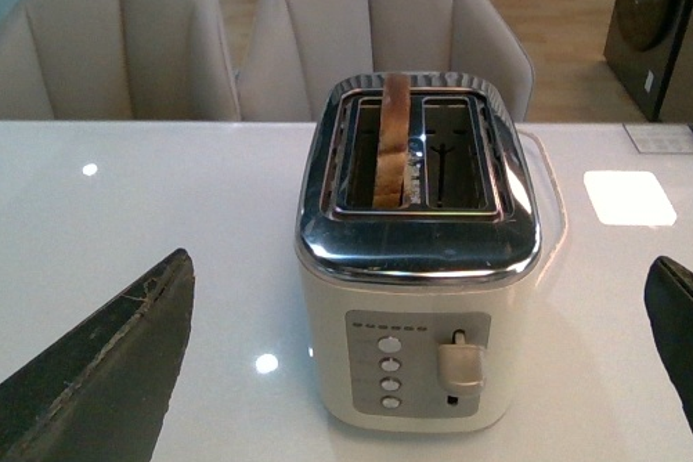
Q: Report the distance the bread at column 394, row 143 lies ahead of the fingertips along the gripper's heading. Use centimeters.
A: 24.3cm.
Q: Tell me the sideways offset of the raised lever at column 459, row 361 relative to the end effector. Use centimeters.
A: Right: 4.3cm.
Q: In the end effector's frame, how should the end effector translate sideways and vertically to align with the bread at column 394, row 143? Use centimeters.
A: Right: 0.5cm; down: 10.9cm.
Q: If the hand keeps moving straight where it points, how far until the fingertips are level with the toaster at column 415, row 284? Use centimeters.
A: 15.1cm.
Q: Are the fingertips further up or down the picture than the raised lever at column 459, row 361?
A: Up.
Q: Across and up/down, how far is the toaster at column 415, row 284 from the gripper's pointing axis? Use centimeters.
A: Right: 1.5cm; down: 14.7cm.
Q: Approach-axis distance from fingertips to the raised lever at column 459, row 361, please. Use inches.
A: 5.7in.
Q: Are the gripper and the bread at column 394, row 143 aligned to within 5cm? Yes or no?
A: No.
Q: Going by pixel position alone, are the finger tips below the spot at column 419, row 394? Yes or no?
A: No.
